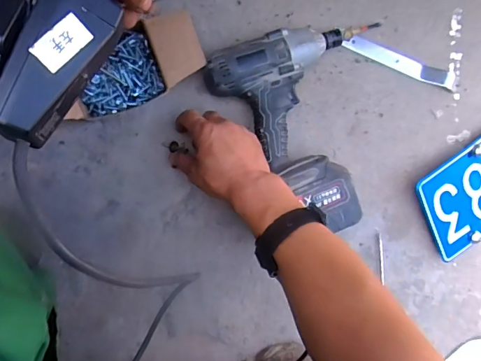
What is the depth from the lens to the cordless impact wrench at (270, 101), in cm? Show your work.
Edge pixels: (334, 28), (334, 232)
True size across the line of sight: about 26.1 cm
Size in pixels = 232 - 28 = 204 px
Focal length: about 390 px
Distance from the camera = focal length * true size / size in pixels = 390 * 26.1 / 204 = 49.9 cm
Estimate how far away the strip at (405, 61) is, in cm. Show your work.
Edge pixels: (344, 41), (454, 83)
True size across the line of sight: about 16.4 cm
Size in pixels = sqrt((454 - 344)^2 + (83 - 41)^2) = 118 px
Distance from the camera = focal length * true size / size in pixels = 390 * 16.4 / 118 = 54.2 cm
